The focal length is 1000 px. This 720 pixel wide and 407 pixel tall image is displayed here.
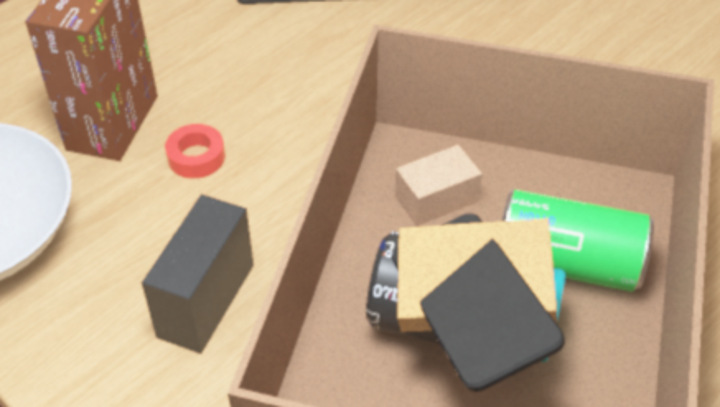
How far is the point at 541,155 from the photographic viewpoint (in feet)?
3.198

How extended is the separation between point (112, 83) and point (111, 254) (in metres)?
0.159

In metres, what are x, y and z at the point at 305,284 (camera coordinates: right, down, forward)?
(-0.045, 0.066, 0.820)

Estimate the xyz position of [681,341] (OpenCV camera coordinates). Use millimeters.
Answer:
(233, 101, 736)

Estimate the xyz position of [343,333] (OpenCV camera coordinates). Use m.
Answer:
(-0.014, 0.109, 0.838)

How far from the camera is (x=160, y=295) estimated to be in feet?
2.560

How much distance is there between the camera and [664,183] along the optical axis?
3.120ft

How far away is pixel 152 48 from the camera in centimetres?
108.4

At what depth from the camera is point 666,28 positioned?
1106 millimetres

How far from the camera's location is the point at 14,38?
109.5cm

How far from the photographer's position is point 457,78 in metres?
0.936

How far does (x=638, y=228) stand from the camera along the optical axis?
2.719 ft

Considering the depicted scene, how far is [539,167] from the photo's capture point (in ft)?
3.165
